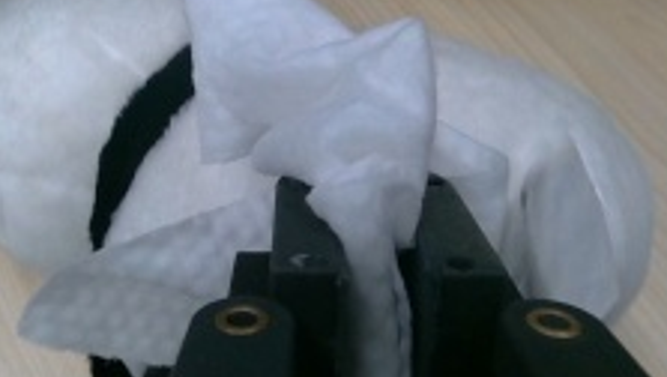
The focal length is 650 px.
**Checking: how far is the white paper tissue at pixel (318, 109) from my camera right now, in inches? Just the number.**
4.0

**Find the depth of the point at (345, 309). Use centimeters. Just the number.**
8.2

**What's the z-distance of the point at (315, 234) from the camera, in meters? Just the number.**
0.084

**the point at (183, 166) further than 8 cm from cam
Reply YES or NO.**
YES

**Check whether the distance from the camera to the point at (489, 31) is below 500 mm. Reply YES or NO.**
YES

